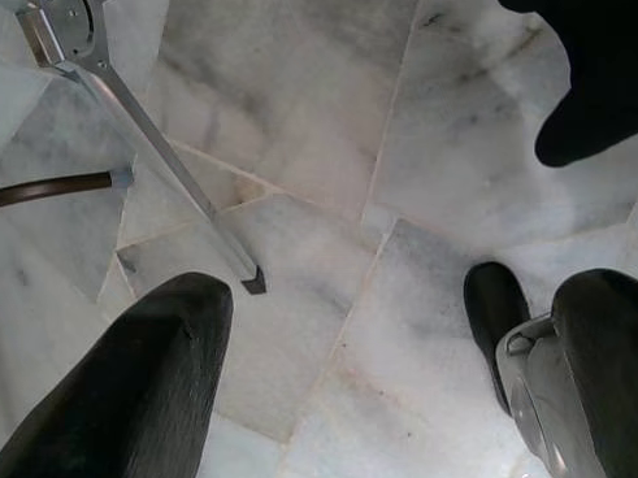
Q: What depth would a depth sensor at the camera report for the point at [459, 403]? Round it. Tell me briefly.
A: The camera is 63 cm from the point at [459, 403].
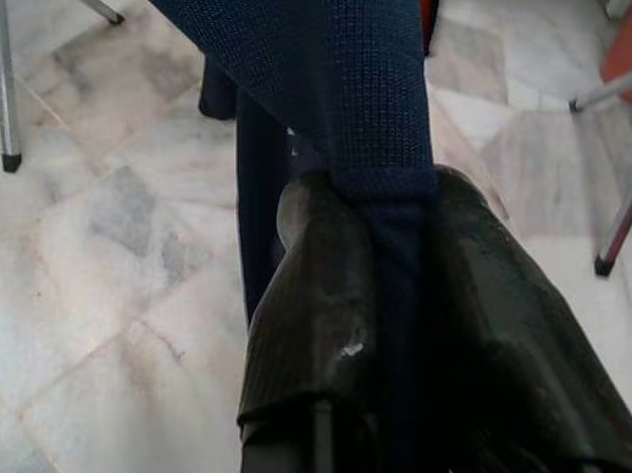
Q: What depth would a depth sensor at the camera report for the point at [44, 462]? Round it. Tell me briefly.
A: The camera is 67 cm from the point at [44, 462].
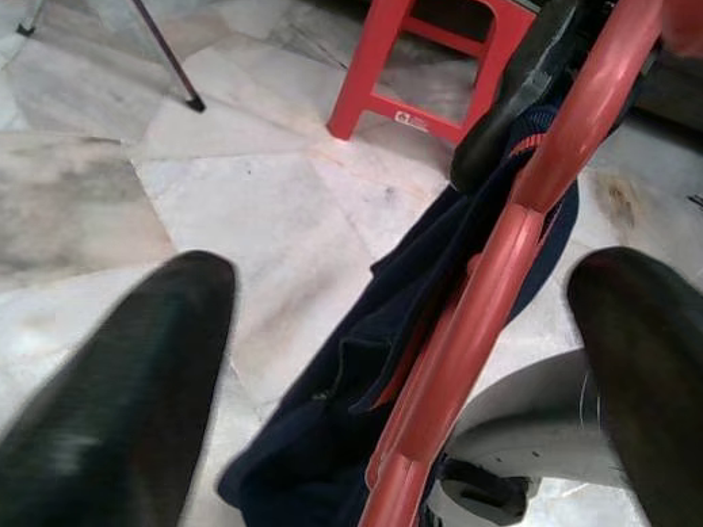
Q: What depth would a depth sensor at the camera report for the point at [593, 129]? Round it. Tell me briefly.
A: The camera is 11 cm from the point at [593, 129].
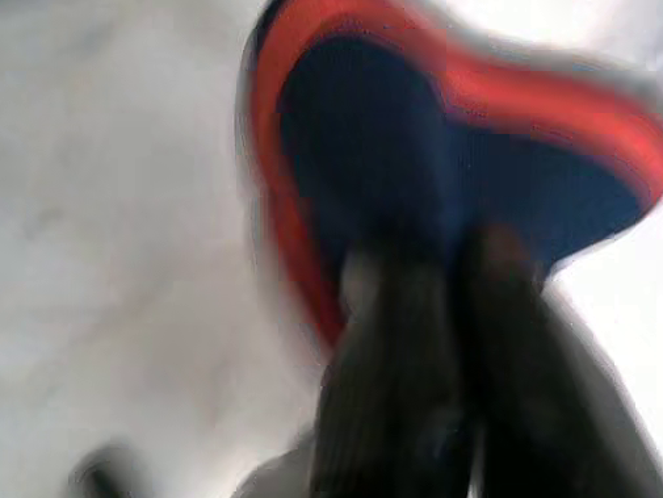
Q: What depth would a depth sensor at the camera report for the point at [37, 37]? Round it. Tell me briefly.
A: The camera is 85 cm from the point at [37, 37].
